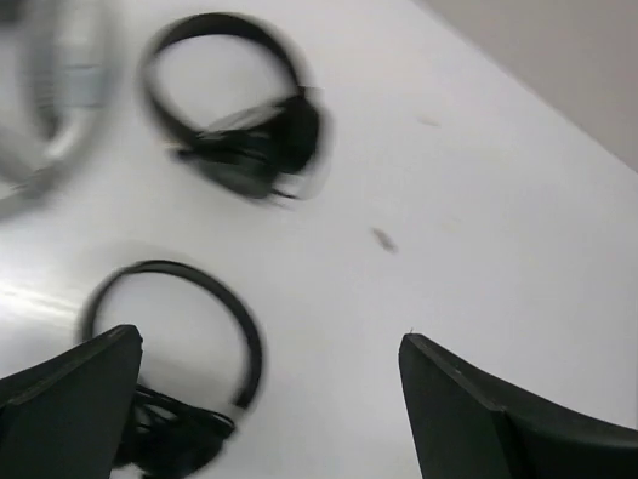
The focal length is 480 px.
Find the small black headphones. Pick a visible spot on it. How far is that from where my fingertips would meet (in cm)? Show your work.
Where the fingertips would meet: pixel (266, 339), depth ≈ 14.9 cm
Small black headphones: pixel (271, 141), depth ≈ 41.7 cm
Forward = object depth - fingertip depth = 41.7 - 14.9 = 26.8 cm
Right of the fingertips ≈ -0.7 cm
Down from the fingertips ≈ -14.3 cm
Total distance = √(forward² + right² + down²) = √(26.8² + (-0.7)² + (-14.3)²) = 30.4 cm
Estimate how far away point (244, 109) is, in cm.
45.8
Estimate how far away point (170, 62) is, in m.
0.43
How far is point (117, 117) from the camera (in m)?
0.40
